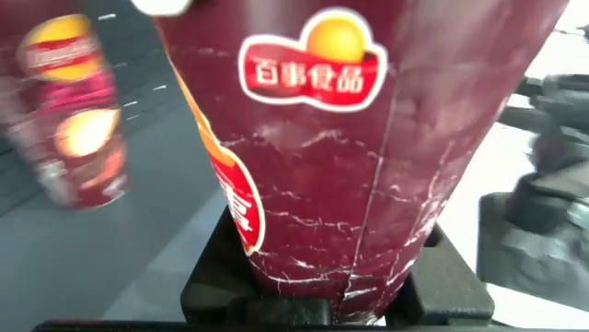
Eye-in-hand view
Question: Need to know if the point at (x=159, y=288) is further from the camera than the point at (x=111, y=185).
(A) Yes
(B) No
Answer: B

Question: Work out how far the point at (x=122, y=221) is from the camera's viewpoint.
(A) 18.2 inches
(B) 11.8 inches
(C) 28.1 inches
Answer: B

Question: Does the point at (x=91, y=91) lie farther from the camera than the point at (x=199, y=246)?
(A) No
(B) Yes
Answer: A

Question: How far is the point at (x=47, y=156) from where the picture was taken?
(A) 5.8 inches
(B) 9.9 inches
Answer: B

